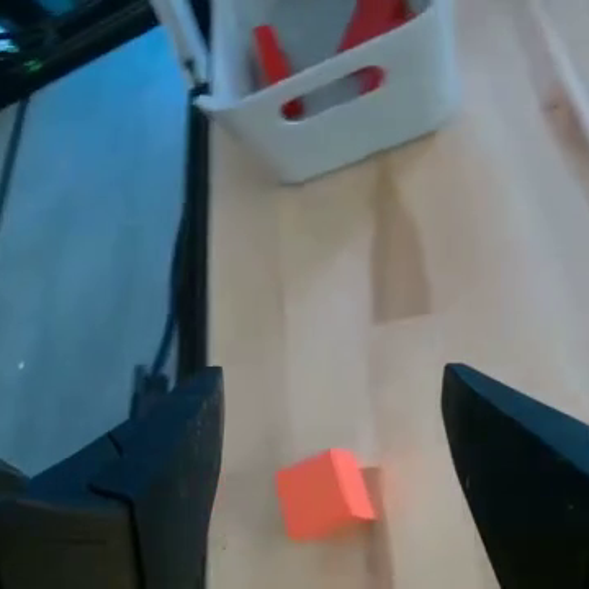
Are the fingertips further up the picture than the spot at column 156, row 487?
yes

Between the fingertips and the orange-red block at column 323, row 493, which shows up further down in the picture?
the orange-red block at column 323, row 493

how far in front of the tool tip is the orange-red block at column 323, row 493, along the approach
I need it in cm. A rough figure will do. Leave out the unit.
8

